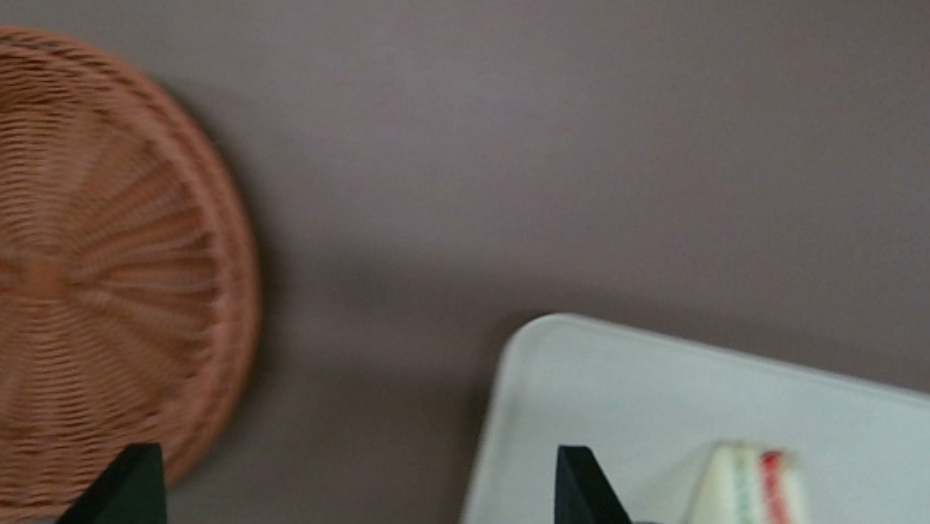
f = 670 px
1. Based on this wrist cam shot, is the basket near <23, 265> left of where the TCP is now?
yes
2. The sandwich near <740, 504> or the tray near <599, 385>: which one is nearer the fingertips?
the tray
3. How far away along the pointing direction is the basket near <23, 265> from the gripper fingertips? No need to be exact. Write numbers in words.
two hundred sixty-two millimetres
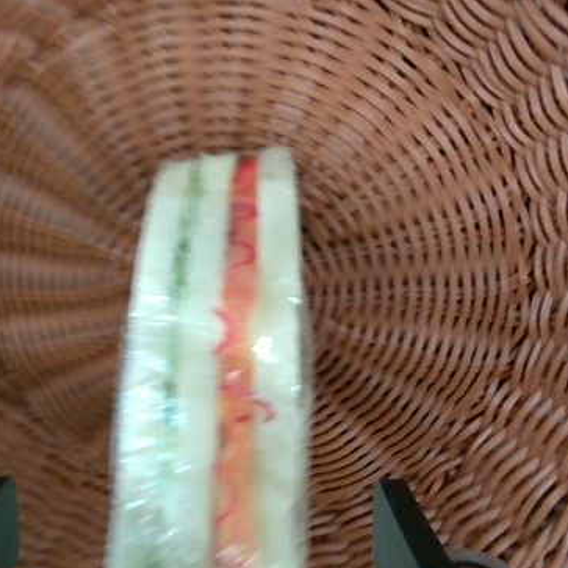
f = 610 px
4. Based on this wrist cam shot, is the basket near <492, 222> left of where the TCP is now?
no
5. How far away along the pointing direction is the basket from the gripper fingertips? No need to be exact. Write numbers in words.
sixty-three millimetres
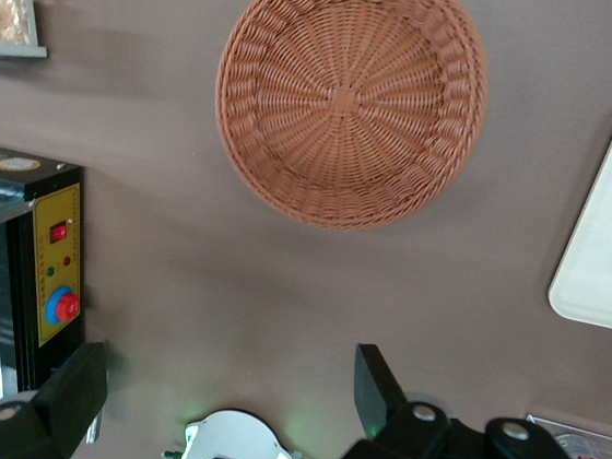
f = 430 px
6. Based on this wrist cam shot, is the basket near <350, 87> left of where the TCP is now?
no
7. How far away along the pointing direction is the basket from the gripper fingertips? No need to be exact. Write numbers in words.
three hundred sixty-two millimetres
